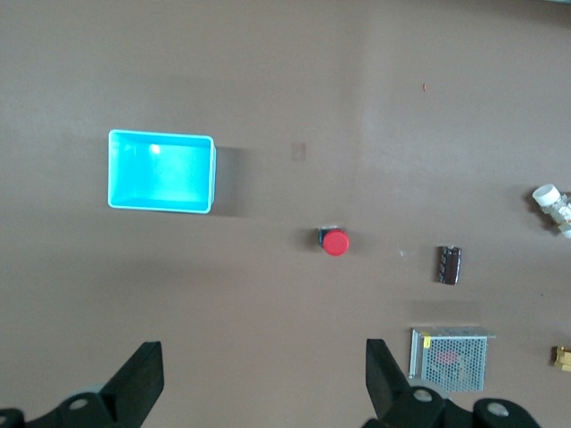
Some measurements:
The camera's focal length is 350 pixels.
Operator: Camera view: the red cap at [335, 242] left or right of the gripper?
Robot: right
